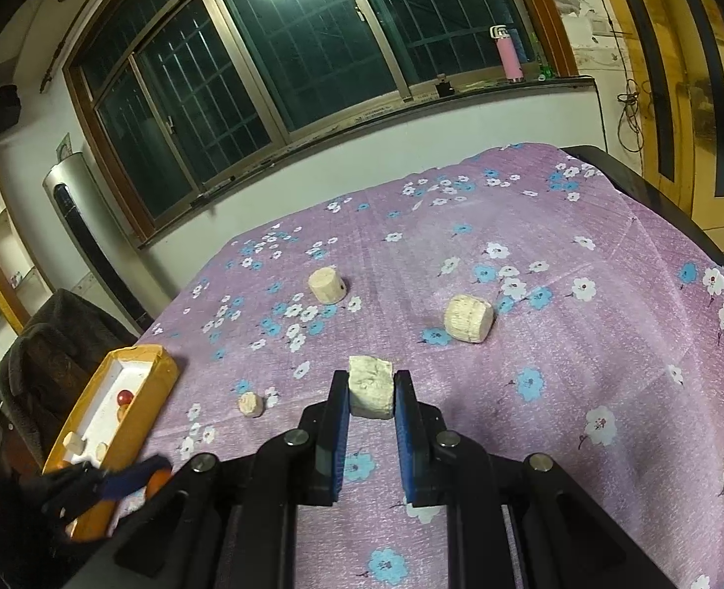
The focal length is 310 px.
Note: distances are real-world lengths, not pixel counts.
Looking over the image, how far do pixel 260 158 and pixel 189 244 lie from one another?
718mm

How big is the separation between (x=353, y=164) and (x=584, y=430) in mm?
1234

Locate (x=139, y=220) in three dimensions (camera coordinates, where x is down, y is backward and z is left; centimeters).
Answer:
(-52.0, -165.5, 153.8)

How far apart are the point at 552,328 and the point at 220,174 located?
67.22 inches

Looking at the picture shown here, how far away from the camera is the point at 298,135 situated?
4.108 ft

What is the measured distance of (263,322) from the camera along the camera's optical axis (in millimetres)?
355

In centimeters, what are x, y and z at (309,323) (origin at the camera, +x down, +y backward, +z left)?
(2.9, -31.2, 5.4)

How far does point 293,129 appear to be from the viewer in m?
1.264

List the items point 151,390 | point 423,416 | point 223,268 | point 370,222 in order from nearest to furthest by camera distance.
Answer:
1. point 423,416
2. point 151,390
3. point 370,222
4. point 223,268

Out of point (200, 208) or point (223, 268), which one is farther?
point (200, 208)

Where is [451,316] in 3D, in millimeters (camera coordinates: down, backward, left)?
(15, -209, -63)

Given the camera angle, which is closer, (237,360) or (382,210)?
(237,360)

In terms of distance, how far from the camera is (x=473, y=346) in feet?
0.670

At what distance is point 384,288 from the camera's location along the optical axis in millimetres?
307

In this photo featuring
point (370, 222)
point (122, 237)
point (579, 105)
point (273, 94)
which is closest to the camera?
point (370, 222)

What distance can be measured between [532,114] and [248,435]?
1.252 m

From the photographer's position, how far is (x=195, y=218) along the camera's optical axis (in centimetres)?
151.6

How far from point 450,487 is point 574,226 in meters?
0.300

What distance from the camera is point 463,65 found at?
980mm

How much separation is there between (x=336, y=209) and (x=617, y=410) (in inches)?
21.52

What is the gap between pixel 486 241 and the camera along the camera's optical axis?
0.284 m

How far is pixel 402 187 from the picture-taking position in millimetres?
519

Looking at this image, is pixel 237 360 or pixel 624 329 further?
pixel 237 360
